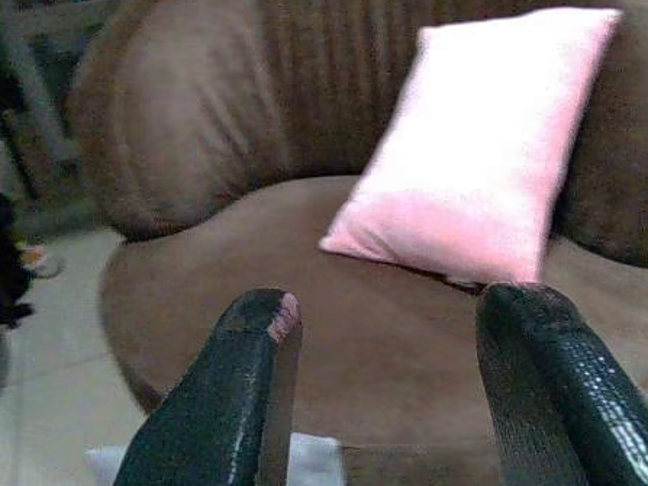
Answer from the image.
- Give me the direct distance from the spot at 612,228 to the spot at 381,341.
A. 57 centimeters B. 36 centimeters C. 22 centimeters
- B. 36 centimeters
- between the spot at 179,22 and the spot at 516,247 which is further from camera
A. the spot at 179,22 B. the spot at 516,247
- A. the spot at 179,22
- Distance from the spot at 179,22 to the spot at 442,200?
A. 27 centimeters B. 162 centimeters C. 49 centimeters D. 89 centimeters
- C. 49 centimeters
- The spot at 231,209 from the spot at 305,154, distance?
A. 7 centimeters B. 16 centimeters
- B. 16 centimeters
